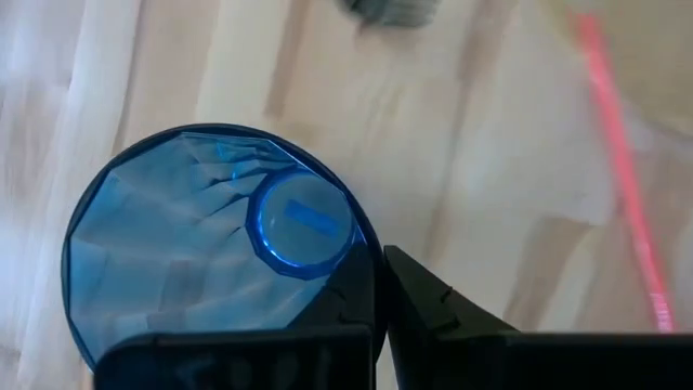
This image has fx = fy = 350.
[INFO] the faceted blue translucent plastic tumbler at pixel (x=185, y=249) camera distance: 10.8 cm.
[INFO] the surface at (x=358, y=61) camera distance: 21.4 cm.
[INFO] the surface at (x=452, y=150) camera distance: 21.2 cm.
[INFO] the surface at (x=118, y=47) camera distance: 22.5 cm.
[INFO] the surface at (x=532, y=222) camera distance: 21.1 cm.
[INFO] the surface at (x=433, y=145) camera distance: 21.3 cm.
